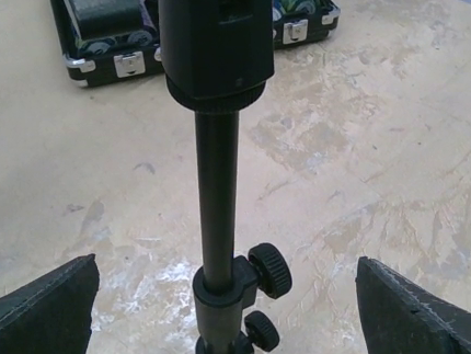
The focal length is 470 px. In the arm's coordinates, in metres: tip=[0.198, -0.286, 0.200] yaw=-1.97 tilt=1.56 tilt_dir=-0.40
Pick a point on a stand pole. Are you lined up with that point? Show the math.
Stand pole: at (218, 190)
Where the gripper would land if lowered straight down: (226, 269)
Error right in the image: about -0.001 m
Error up in the image: about 0.002 m
Image right, in the arm's axes = (cos(yaw), sin(yaw)) = (cos(-1.97), sin(-1.97)) = (-0.389, -0.921)
Image up, in the arm's axes = (-sin(yaw), cos(yaw)) = (0.921, -0.389)
Move = error right * image right + error up * image up = -0.001 * (-0.389, -0.921) + 0.002 * (0.921, -0.389) = (0.002, 0.000) m
New position = tip + move = (0.198, -0.286) + (0.002, 0.000) = (0.200, -0.286) m
Distance to move = sqrt(0.002^2 + 0.000^2) = 0.002 m
Lined up (within 0.02 m)? 0.002 < 0.02, so yes
